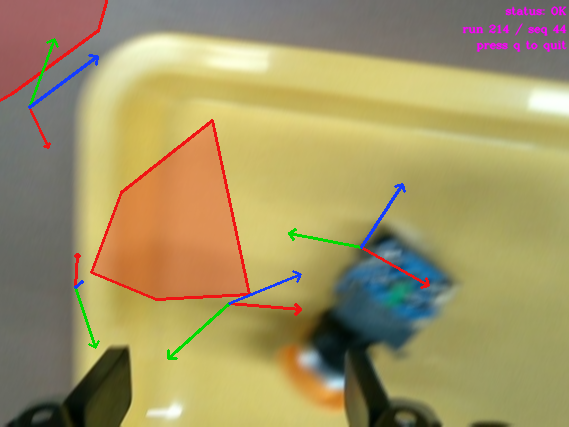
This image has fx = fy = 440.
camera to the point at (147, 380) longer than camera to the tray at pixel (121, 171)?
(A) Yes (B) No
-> A
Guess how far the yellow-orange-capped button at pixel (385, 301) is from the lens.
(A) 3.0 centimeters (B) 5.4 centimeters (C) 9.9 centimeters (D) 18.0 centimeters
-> D
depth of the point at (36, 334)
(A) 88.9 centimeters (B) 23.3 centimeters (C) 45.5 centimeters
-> B
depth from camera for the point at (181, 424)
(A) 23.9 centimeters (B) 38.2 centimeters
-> A
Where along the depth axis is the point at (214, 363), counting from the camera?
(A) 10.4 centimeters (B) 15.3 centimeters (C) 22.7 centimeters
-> C
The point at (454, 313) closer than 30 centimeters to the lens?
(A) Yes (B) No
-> A
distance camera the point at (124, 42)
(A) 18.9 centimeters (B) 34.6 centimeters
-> A
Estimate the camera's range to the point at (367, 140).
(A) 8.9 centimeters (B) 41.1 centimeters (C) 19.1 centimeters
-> C
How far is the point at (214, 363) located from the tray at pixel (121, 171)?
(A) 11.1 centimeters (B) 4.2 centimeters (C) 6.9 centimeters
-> A
